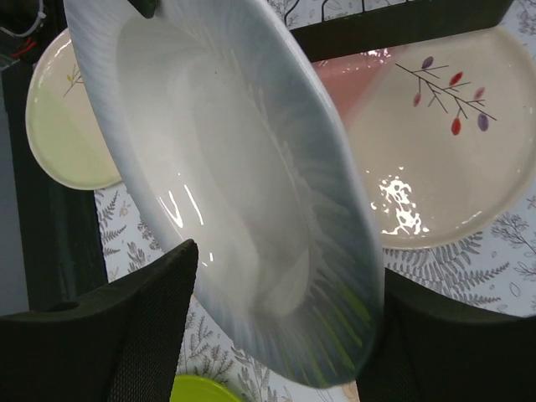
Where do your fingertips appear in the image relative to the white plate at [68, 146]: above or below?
The fingertips appear below the white plate at [68, 146] in the image.
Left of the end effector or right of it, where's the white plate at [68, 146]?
For the white plate at [68, 146], it's left.
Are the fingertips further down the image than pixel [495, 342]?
No.
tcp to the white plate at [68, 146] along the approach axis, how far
Close to 224 mm.
